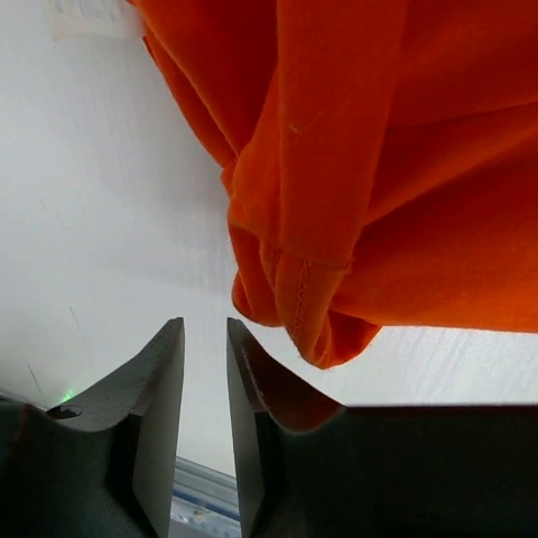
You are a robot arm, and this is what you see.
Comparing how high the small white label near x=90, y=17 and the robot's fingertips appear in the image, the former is higher.
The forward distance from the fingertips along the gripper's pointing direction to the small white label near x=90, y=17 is 4 cm.
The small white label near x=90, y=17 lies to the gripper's left.
